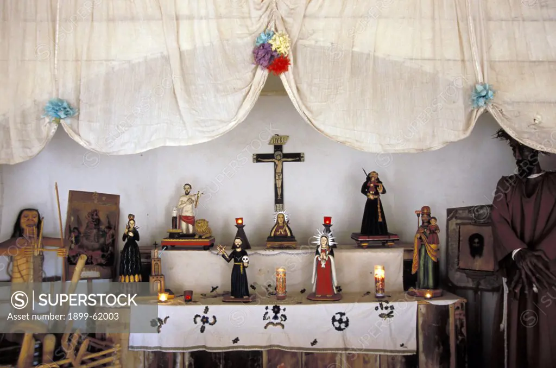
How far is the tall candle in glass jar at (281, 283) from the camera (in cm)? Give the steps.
Edges: (280, 267), (281, 300)
Physical size: about 26.5 cm
Apparent size = sqrt((281 - 280)^2 + (300 - 267)^2) = 33 px
Focal length: about 500 px
Depth = focal length * physical size / apparent size = 500 * 26.5 / 33 = 401.5 cm
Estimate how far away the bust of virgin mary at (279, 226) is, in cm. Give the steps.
Edges: (283, 210), (283, 237)
Physical size: about 23.3 cm
Apparent size = 237 - 210 = 27 px
Depth = focal length * physical size / apparent size = 500 * 23.3 / 27 = 431.5 cm
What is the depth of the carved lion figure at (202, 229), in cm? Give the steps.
Edges: (203, 218), (203, 238)
Physical size: about 16.8 cm
Apparent size = 238 - 218 = 20 px
Depth = focal length * physical size / apparent size = 500 * 16.8 / 20 = 420.0 cm
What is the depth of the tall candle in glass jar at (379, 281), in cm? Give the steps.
Edges: (378, 265), (379, 298)
Physical size: about 26.8 cm
Apparent size = sqrt((379 - 378)^2 + (298 - 265)^2) = 33 px
Depth = focal length * physical size / apparent size = 500 * 26.8 / 33 = 406.1 cm
